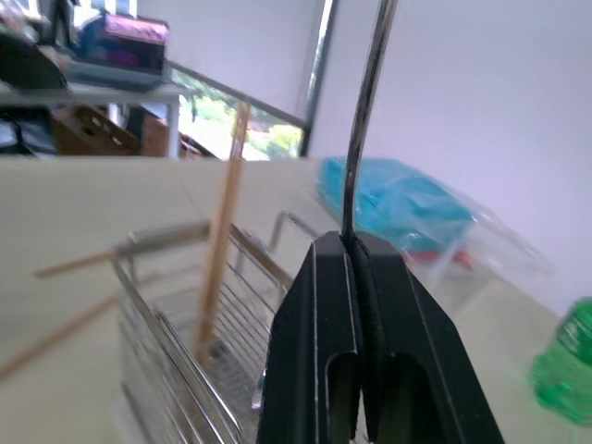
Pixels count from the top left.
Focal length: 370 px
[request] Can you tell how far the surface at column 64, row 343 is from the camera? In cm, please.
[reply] Roughly 30.9 centimeters from the viewpoint.
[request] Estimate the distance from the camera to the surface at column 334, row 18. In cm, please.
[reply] About 100.3 centimeters.
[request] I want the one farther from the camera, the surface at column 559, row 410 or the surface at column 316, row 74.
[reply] The surface at column 316, row 74 is the farther one.
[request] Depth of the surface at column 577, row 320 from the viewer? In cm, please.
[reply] Its depth is about 33.9 centimeters.
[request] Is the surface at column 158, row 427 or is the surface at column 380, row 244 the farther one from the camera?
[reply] I'd go with the surface at column 158, row 427.
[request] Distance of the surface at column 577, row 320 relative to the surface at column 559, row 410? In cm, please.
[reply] 10.5 centimeters or so.
